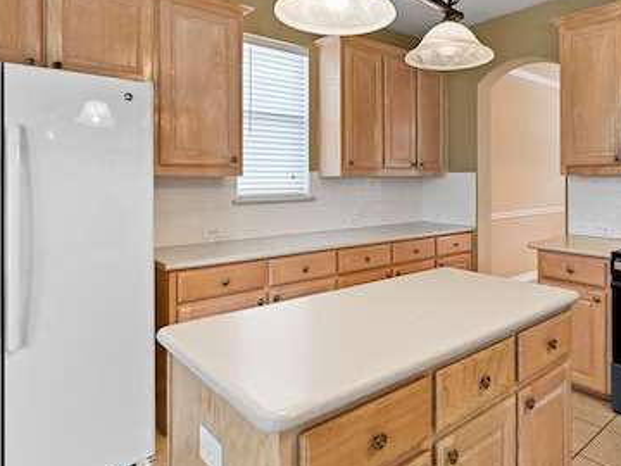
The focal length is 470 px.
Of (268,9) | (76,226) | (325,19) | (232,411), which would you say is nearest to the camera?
(232,411)

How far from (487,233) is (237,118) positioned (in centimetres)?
244

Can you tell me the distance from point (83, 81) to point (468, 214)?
311cm

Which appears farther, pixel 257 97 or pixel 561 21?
pixel 257 97

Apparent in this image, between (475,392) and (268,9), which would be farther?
(268,9)

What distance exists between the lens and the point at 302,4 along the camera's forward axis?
148cm

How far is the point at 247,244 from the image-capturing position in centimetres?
328

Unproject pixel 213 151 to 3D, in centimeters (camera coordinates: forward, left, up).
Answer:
(297, 56, 51)

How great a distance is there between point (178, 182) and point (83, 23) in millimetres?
1040

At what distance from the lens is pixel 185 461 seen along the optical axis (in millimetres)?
1454

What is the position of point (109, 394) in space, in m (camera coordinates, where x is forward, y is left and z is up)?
(2.35, 0.84, -0.69)

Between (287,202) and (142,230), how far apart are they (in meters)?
1.47

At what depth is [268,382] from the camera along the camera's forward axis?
1113 mm

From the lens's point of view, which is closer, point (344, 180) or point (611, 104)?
point (611, 104)

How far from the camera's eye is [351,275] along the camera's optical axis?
10.7 feet

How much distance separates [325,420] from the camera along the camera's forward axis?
106 cm

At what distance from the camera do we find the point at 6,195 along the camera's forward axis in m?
2.05

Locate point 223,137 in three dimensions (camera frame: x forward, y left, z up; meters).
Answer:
(2.99, 0.51, 0.60)

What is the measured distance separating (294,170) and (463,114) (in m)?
1.66

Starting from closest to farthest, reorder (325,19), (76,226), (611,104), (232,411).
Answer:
(232,411), (325,19), (76,226), (611,104)

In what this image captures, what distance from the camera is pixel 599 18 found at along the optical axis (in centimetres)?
260

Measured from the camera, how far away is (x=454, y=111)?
13.6 ft

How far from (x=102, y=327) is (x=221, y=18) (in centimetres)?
186
